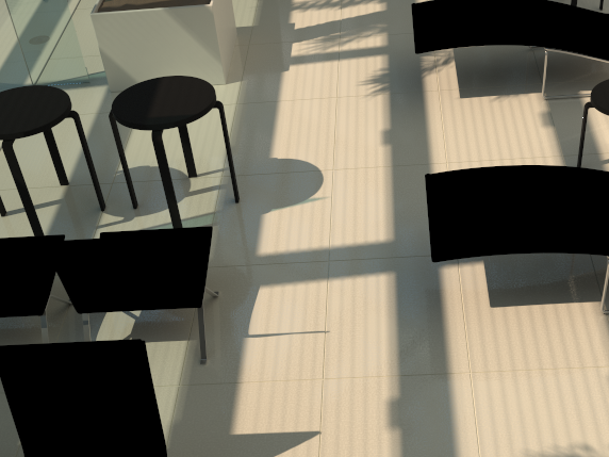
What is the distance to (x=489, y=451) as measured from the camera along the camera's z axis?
4.58m

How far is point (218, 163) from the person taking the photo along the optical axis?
7313 millimetres

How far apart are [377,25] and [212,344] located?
453 centimetres

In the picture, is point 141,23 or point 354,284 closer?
point 354,284

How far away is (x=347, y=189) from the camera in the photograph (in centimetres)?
683

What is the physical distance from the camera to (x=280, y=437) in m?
4.82

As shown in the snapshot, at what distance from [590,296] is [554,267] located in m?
0.35

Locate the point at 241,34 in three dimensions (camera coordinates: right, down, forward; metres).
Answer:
(-0.57, -1.71, 9.26)

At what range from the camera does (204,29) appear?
818 centimetres

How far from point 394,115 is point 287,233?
1729mm

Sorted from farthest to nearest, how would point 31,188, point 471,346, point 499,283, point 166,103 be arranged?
point 31,188
point 166,103
point 499,283
point 471,346

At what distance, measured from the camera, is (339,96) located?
26.3 feet

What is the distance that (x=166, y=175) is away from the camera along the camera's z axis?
20.7 feet

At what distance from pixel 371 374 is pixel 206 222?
2.00 meters

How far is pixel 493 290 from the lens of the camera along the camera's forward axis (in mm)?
5690

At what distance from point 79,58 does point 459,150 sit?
11.5 ft

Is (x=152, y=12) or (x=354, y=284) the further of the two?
(x=152, y=12)

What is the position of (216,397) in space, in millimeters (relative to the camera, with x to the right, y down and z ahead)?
(-492, 922, 5125)

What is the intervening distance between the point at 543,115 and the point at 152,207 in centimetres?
303

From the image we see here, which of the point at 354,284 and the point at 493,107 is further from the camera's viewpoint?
the point at 493,107

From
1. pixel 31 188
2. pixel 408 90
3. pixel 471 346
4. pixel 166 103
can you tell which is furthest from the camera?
pixel 408 90

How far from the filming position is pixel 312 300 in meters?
5.78

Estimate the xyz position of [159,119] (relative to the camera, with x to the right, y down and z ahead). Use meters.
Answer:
(-0.91, -0.65, 6.23)
